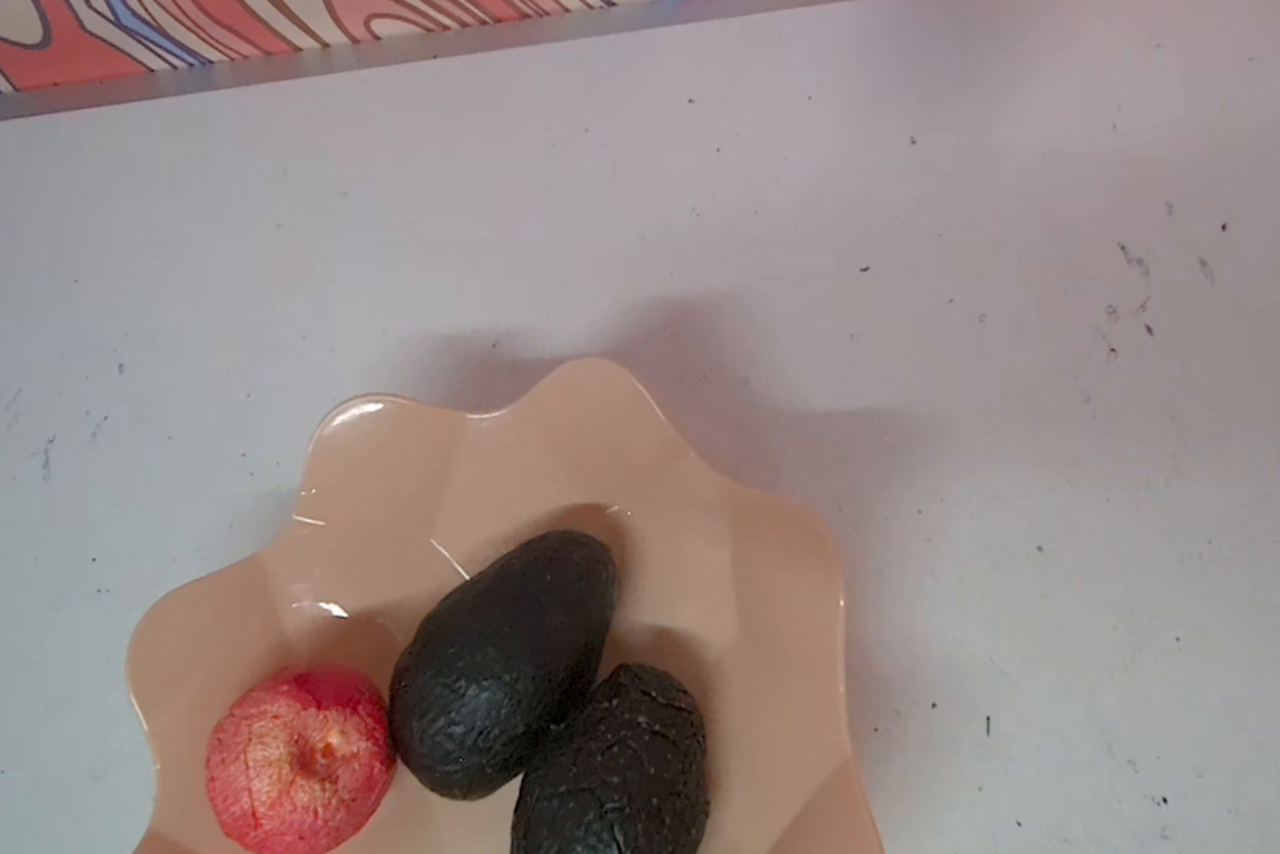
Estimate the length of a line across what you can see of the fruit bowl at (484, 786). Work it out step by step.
Real size ≈ 23.2 cm
Opposite edges: (156, 786), (860, 786)
Apparent size = 860 − 156 = 704 px
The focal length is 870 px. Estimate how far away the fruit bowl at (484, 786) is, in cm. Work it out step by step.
Depth = focal length × real size / apparent size = 870 × 23.2 / 704 = 28.7 cm
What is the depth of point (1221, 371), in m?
0.333
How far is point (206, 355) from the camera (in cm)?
42.4
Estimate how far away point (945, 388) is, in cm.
35.0
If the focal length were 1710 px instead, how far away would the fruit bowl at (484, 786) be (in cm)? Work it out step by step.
Depth = focal length × real size / apparent size = 1710 × 23.2 / 704 = 56.4 cm
